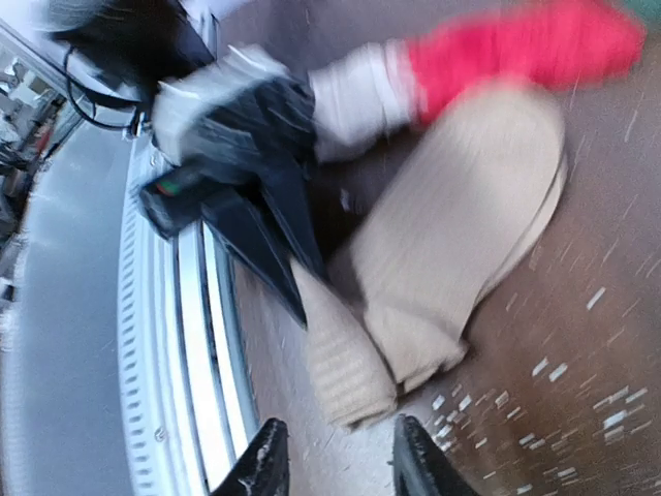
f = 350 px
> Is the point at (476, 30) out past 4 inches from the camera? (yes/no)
yes
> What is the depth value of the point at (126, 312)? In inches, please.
10.8 inches
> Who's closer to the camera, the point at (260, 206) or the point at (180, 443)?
the point at (260, 206)
